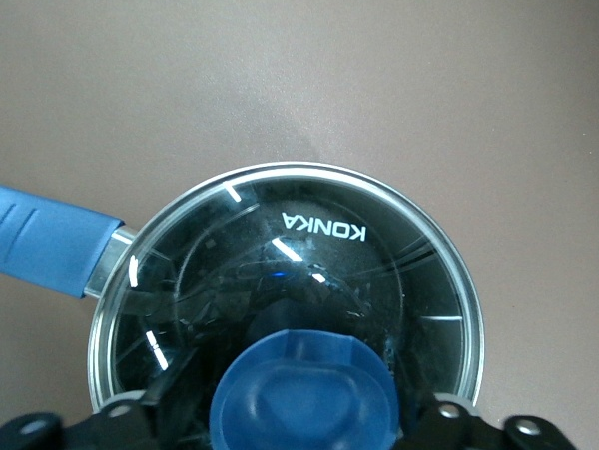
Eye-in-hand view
Relative to my fingertips, how far to the side is the lid at (270, 248)?
Answer:
Left: 12 mm
Alignment to the handle at (54, 241), two components please: lateral and vertical.
Answer:
Left: 102 mm and up: 52 mm
